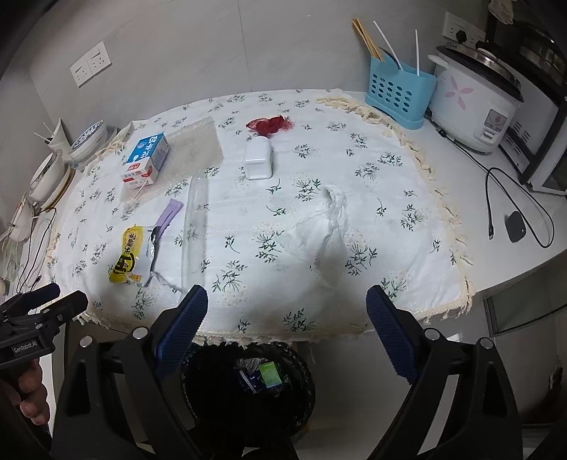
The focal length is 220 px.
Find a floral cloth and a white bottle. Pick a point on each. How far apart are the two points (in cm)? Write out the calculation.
Floral cloth: at (345, 218), depth ≈ 28.3 cm
White bottle: at (257, 162), depth ≈ 29.9 cm
Gap across the image ≈ 14.5 cm
Depth gap = 29.9 - 28.3 = 1.6 cm
Straight-line distance = √(gap across the image² + depth gap²) = √(14.5² + 1.6²) = 14.6 cm
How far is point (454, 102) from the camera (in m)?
0.31
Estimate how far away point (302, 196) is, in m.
0.31
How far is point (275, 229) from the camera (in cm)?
28.0
